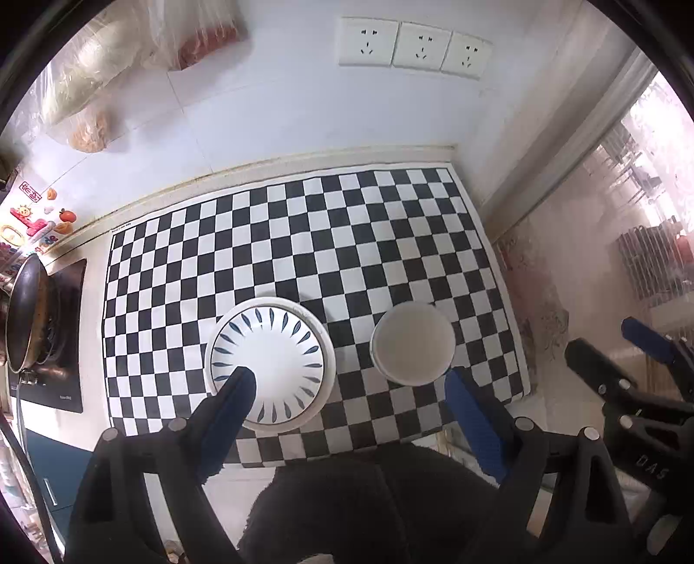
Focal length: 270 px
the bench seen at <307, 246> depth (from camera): 47 centimetres
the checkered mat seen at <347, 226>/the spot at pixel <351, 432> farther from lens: The checkered mat seen at <347, 226>
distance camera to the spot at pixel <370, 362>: 42 centimetres
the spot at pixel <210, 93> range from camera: 29 centimetres
